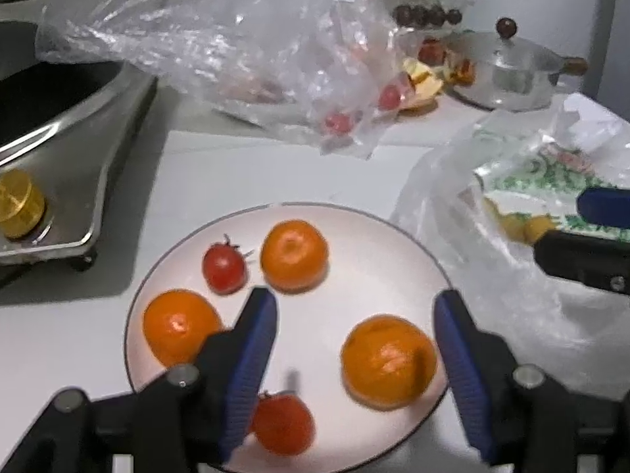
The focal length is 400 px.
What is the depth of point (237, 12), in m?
0.31
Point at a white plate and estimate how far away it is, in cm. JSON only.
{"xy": [381, 271], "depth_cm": 24.7}
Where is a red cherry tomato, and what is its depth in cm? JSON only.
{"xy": [224, 268], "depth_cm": 22.7}
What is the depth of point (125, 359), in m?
0.17
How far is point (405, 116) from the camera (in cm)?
45.3
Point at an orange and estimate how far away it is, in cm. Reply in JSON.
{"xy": [388, 360], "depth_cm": 16.0}
